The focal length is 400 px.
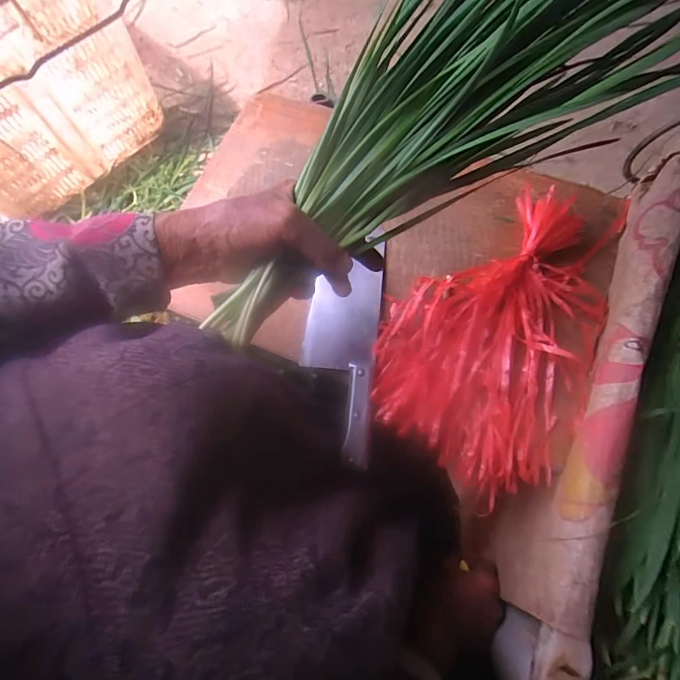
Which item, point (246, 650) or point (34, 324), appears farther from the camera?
point (34, 324)

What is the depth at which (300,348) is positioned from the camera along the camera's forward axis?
44.0 cm

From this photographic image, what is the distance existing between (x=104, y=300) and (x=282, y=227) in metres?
0.138

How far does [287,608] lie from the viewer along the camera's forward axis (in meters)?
0.194

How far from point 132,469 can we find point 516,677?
0.442m

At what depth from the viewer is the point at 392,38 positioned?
28.8 centimetres

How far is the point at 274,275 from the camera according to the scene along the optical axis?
312 mm

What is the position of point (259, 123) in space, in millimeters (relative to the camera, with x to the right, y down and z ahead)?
(-111, -300, 558)

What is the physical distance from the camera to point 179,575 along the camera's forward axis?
18.2 cm

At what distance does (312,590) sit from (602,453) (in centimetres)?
25.4

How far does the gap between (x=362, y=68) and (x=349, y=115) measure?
0.030 meters

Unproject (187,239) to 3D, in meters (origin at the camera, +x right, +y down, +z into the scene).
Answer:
(-0.106, -0.070, 0.281)

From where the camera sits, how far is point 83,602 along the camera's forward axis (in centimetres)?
16.8

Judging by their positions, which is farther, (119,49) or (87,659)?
(119,49)

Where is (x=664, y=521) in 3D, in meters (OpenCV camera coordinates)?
(0.259, 0.145, 0.322)

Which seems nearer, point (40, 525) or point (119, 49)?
point (40, 525)

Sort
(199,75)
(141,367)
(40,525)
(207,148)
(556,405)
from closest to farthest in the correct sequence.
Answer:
(40,525)
(141,367)
(556,405)
(207,148)
(199,75)

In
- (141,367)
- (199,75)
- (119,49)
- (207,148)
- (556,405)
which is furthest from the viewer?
(199,75)

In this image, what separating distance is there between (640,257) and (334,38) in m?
1.071

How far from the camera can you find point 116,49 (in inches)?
29.88

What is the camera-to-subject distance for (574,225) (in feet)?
1.539

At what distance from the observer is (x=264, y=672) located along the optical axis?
179 mm

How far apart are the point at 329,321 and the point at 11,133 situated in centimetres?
72.1
